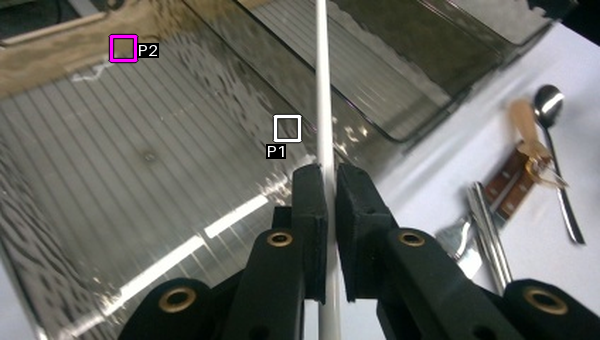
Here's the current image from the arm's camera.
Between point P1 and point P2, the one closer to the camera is point P1.
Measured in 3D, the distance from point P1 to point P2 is 19.4 centimetres.
